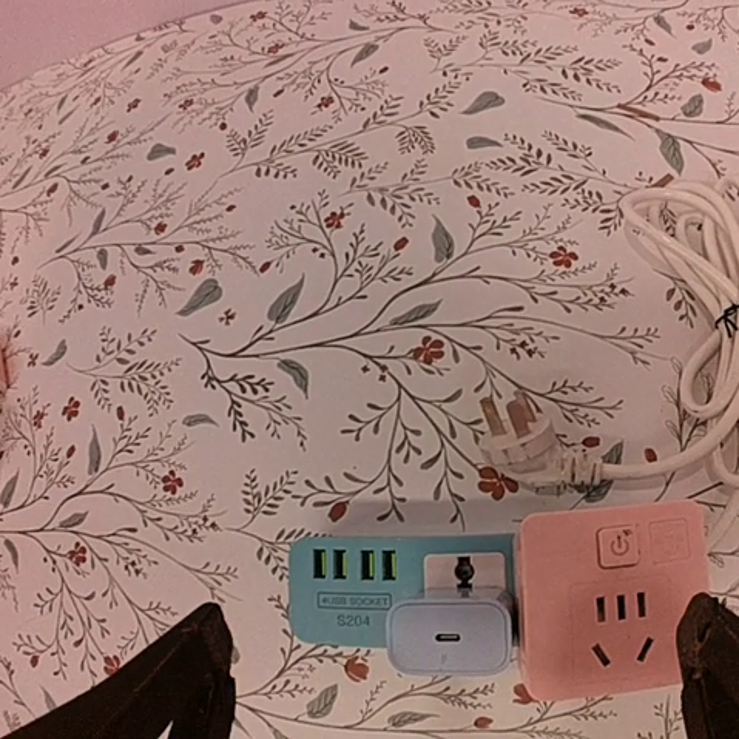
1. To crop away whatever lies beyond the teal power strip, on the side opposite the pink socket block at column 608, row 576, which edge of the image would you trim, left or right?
left
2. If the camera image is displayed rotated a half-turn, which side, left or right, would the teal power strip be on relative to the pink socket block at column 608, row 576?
right
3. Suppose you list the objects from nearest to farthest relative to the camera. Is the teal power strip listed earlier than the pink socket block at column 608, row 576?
no
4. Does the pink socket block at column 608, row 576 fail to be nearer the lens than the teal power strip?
no
